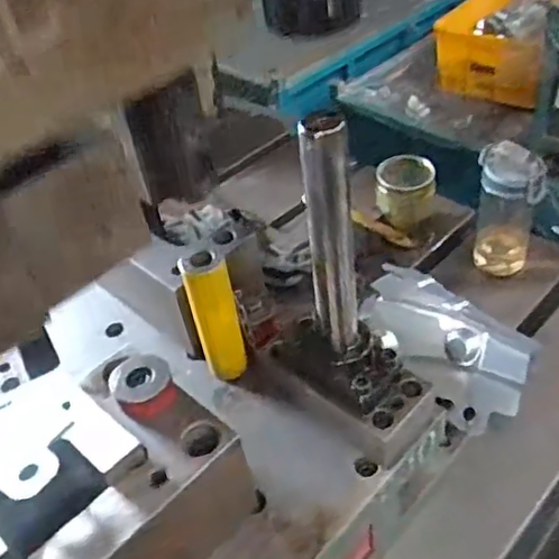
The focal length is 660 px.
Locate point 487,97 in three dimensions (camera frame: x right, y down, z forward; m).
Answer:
(0.661, -0.579, 2.053)

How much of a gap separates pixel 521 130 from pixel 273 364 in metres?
1.58

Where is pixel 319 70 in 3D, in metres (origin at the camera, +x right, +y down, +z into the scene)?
(0.148, -0.775, 2.412)

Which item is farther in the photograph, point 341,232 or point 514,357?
point 514,357

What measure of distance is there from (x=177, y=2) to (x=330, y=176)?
0.21 m

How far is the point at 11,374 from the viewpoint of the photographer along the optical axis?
757 mm

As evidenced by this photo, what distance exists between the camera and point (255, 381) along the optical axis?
0.63 meters

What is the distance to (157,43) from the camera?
0.23 meters

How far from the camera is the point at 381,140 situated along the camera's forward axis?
2.06 metres

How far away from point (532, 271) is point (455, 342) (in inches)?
11.86

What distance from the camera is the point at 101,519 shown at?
45.1 cm

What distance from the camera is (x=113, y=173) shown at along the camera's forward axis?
1.148ft

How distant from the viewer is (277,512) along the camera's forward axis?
0.55 m

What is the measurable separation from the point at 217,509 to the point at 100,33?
0.38 metres

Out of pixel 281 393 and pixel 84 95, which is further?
pixel 281 393

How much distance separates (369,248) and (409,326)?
27.1 centimetres

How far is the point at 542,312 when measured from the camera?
89.1cm

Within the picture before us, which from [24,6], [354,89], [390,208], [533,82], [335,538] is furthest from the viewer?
[354,89]

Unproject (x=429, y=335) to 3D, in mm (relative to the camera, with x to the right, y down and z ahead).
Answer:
(157, 58, 688)

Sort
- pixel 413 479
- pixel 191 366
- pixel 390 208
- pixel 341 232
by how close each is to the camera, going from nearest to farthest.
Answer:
pixel 341 232 → pixel 413 479 → pixel 191 366 → pixel 390 208

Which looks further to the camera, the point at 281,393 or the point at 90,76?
the point at 281,393

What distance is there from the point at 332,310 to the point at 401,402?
0.338 feet

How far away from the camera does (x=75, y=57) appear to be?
0.21 meters
